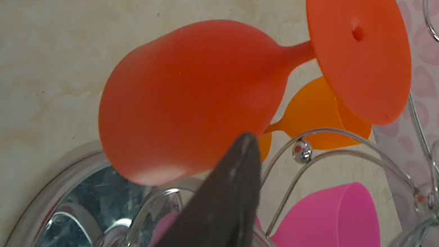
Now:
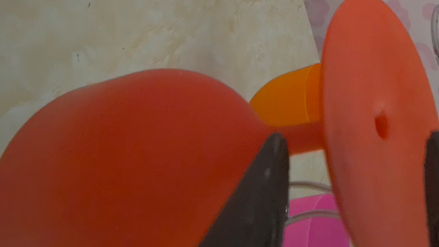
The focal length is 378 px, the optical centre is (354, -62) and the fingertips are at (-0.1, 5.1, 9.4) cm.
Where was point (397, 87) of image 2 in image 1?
[371, 10]
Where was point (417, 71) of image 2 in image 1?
[387, 0]
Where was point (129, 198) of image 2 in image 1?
[191, 98]
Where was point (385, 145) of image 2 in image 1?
[360, 46]
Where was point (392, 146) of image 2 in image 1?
[366, 48]
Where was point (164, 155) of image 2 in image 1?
[214, 70]
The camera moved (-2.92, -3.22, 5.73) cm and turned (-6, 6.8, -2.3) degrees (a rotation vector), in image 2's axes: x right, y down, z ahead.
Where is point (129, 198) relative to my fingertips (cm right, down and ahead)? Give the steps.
Same point in image 1: (191, 98)
Lens distortion: small
With the camera's turn undone = (191, 98) rotated by (6, -6.8, 2.3) degrees = (136, 54)
Shift in y = 54 − 198 = -144 px
Pixels from centre = 54 − (-62) = 116 px
Depth = (focal length × move down − pixels from centre × move ahead) / shift = (378 × (-3.22) − 116 × 5.73) / (-144) = (-1217.16 − 664.68) / (-144) = -1881.84 / (-144) = 13.1 cm
Right of the camera ≈ -7.8 cm
Down from the camera ≈ 8.4 cm
From the fingertips = (right, down, depth) − fingertips = (-7.8, 8.4, 13.1) − (-0.1, 5.1, 9.4) = (-7.7, 3.3, 3.7) cm
If I closed now, would that point be between the fingertips? no
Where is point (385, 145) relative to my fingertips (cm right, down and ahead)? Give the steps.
Same point in image 1: (360, 46)
Lens distortion: small
With the camera's turn undone = (360, 46) rotated by (6, -6.8, 2.3) degrees = (312, 4)
Shift in y = 4 − 145 = -141 px
Pixels from centre = 4 − (-62) = 66 px
Depth = (focal length × move down − pixels from centre × move ahead) / shift = (378 × (-3.22) − 66 × 5.73) / (-141) = (-1217.16 − 378.18) / (-141) = -1595.34 / (-141) = 11.3 cm
Right of the camera ≈ 0.9 cm
Down from the camera ≈ 5.8 cm
From the fingertips = (right, down, depth) − fingertips = (0.9, 5.8, 11.3) − (-0.1, 5.1, 9.4) = (1.0, 0.7, 1.9) cm
If I closed now, would that point be between the fingertips? maybe
